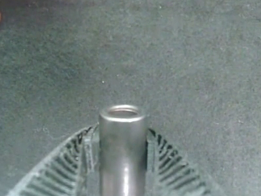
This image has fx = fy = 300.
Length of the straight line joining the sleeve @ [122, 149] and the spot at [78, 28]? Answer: 11.2 cm
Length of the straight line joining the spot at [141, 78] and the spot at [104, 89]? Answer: 2.6 cm
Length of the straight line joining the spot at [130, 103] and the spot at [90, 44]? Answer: 4.8 cm
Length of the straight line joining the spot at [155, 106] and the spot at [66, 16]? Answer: 8.6 cm
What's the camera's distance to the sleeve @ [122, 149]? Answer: 11.7 cm
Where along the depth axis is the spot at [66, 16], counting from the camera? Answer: 20.1 cm
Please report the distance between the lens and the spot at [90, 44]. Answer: 20.0 cm
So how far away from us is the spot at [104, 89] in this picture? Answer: 20.0 cm
